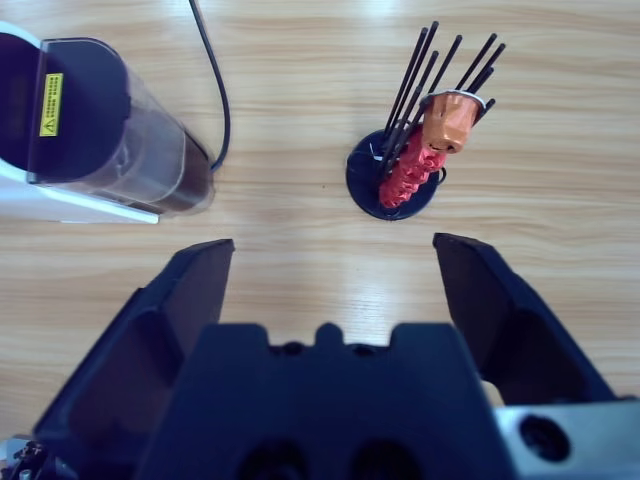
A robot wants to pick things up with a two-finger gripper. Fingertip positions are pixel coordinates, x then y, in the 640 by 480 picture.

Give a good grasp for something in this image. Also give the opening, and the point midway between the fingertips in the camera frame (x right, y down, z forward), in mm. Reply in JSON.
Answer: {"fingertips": [[399, 77], [487, 135]], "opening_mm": 67, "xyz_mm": [73, -94, 188]}

